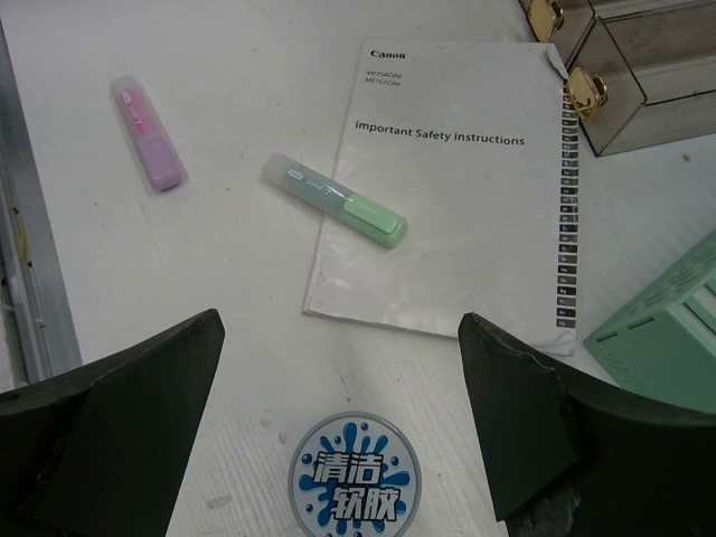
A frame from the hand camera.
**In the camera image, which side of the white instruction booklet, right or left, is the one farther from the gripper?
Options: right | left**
right

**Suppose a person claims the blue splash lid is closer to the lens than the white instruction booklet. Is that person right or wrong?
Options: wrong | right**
right

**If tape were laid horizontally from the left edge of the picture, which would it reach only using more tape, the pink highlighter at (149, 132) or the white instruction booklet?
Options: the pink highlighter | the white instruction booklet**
the white instruction booklet

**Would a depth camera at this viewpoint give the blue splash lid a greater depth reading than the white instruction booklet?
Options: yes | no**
no

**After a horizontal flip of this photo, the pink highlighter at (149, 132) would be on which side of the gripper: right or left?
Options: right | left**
right

